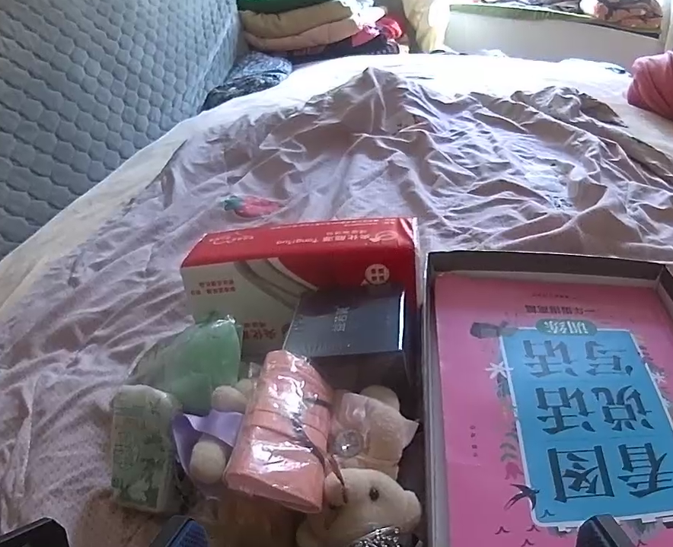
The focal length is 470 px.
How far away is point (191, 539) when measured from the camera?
3.82 inches

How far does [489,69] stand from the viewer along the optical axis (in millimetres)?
1352

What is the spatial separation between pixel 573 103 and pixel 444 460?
0.780m

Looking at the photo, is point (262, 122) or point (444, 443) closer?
point (444, 443)

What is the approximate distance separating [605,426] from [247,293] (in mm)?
266

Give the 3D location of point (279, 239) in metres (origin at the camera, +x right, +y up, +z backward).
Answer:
(-0.043, 0.027, -0.356)

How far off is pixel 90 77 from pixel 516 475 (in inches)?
43.01

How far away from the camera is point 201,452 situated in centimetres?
20.7

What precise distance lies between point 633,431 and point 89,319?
49.2cm

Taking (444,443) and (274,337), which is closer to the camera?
(444,443)

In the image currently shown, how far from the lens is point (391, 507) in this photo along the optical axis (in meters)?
0.192

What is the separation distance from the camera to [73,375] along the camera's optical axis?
1.209 ft

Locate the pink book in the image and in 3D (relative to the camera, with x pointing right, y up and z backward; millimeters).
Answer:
[558,446], at (135, -101, -248)

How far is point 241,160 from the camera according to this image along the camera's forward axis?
0.745 meters

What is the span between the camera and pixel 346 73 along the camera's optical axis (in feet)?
4.727

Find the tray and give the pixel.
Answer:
(621, 399)

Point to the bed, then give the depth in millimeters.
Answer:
(520, 172), 613 millimeters

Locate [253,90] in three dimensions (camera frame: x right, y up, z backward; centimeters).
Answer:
(-26.6, 58.0, -137.8)

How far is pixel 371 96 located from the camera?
0.776 meters

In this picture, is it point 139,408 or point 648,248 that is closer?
point 139,408
